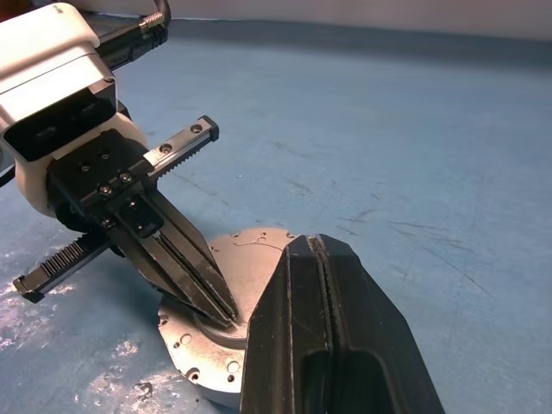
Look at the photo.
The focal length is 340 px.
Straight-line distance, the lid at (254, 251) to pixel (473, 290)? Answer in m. 0.135
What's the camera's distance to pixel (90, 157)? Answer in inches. 5.8
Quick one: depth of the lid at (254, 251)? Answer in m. 0.188
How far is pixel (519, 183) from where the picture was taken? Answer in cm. 26.0
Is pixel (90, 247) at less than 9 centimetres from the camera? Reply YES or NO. NO
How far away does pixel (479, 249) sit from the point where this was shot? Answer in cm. 22.3
